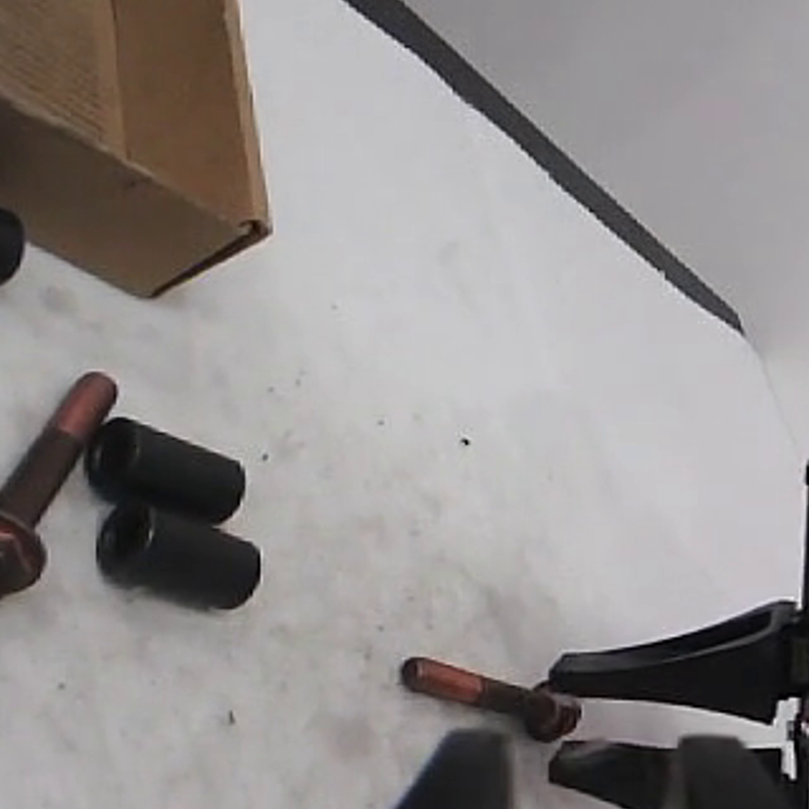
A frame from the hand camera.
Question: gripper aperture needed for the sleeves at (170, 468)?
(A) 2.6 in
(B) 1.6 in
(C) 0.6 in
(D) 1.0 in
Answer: (C)

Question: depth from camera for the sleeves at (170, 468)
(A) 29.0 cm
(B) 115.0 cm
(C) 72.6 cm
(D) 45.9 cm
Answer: (A)

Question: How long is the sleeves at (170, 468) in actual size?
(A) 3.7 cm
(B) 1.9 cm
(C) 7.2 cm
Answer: (A)

